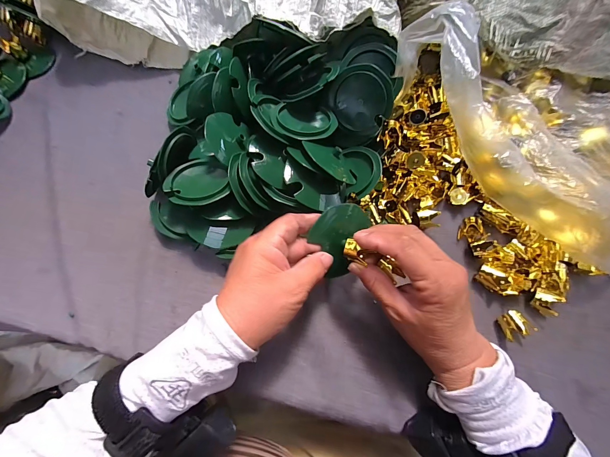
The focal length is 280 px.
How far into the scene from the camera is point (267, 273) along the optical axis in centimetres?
21.5

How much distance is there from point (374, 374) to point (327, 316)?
7.1cm

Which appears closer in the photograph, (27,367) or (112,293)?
(112,293)

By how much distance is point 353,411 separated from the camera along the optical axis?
268 millimetres

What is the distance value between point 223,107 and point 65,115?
25.6 centimetres

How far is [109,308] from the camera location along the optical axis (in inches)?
11.67

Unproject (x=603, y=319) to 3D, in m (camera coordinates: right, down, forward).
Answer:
(0.336, 0.103, 0.316)

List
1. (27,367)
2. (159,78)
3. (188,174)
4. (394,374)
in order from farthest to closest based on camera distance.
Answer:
(27,367) → (159,78) → (188,174) → (394,374)

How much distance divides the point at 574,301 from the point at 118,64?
0.697 metres

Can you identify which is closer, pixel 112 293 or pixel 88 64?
pixel 112 293

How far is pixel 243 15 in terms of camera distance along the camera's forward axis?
354mm

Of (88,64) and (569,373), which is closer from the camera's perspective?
(569,373)

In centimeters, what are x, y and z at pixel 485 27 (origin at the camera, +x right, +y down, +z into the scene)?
(22.1, -24.6, 34.3)

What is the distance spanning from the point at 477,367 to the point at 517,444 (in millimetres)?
54

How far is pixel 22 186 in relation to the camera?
35.1cm

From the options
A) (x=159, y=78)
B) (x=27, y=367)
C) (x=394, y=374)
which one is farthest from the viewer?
(x=27, y=367)

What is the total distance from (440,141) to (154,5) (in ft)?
1.498

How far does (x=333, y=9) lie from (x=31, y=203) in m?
0.436

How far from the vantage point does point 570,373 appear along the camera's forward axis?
29.0 cm

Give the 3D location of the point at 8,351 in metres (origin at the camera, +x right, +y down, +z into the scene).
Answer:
(-0.548, 0.228, 0.520)

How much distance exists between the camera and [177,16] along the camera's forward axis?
16.45 inches

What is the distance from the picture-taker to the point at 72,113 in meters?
0.400

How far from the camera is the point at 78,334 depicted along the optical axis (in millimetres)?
285
